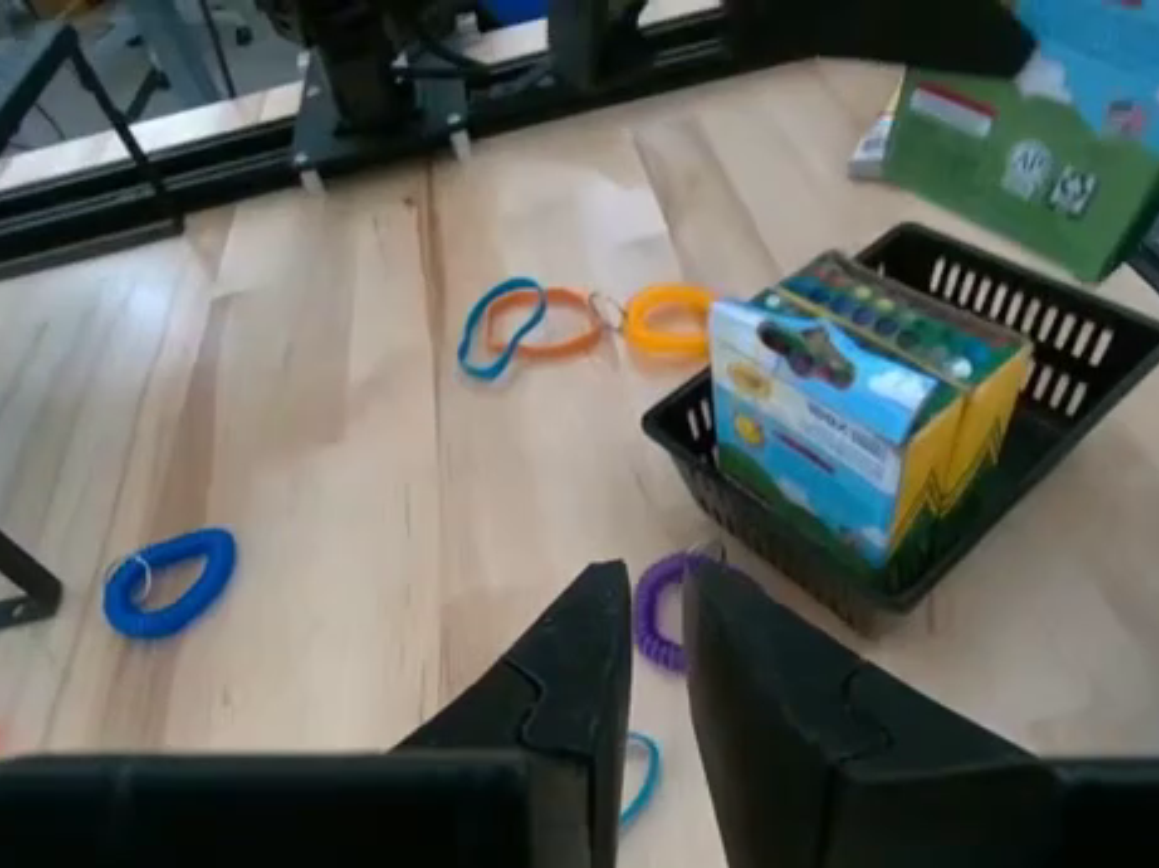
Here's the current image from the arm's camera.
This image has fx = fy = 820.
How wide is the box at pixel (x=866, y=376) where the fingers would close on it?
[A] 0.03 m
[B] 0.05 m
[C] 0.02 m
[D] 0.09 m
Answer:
[D] 0.09 m
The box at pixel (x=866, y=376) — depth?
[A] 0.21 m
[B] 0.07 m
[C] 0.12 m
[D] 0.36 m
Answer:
[A] 0.21 m
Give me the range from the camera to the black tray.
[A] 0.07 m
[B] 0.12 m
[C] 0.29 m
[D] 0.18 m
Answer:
[C] 0.29 m
